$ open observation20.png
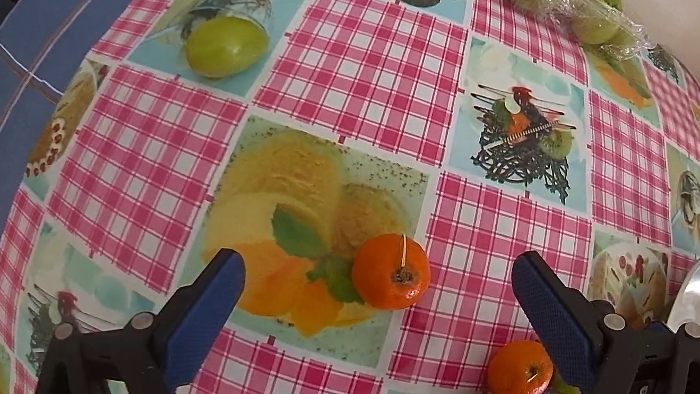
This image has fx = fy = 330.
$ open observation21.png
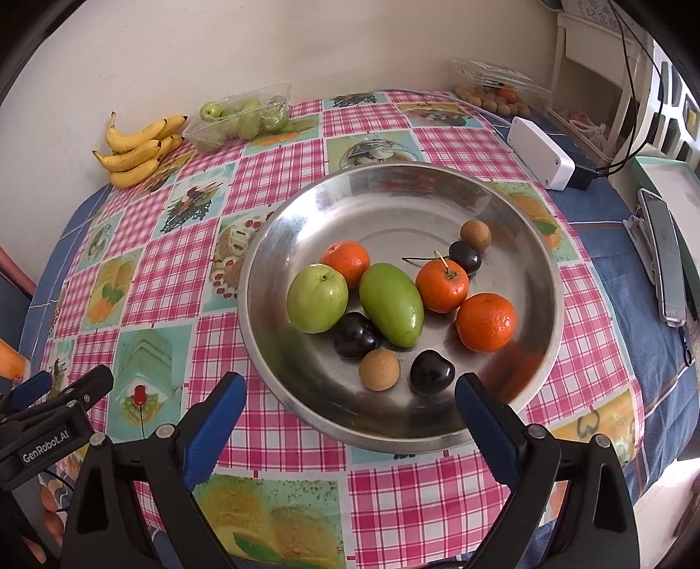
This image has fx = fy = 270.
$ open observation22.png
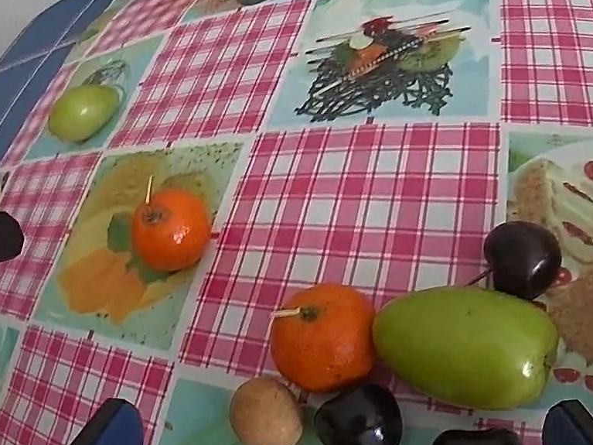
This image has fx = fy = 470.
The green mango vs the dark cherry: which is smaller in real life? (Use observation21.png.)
The dark cherry

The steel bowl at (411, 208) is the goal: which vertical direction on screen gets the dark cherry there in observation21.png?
Up

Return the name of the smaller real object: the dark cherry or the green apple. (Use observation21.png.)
The dark cherry

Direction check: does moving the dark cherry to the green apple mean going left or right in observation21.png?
Left

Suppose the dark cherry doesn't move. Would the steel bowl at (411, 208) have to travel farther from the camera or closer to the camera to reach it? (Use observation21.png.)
Closer

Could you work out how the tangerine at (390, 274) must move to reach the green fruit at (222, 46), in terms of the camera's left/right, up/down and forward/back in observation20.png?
9.5 centimeters to the left, then 11.4 centimeters up, then 3.4 centimeters forward

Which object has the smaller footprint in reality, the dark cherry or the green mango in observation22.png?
The dark cherry

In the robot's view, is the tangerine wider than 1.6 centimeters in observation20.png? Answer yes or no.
Yes

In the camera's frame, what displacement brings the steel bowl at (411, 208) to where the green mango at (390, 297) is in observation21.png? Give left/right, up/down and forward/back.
3.3 centimeters to the left, then 8.2 centimeters down, then 7.2 centimeters back

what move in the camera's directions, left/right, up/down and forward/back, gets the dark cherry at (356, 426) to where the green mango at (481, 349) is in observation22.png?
3.3 centimeters to the right, then 2.5 centimeters up, then 1.3 centimeters back

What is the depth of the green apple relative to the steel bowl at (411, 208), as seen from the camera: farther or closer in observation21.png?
Closer

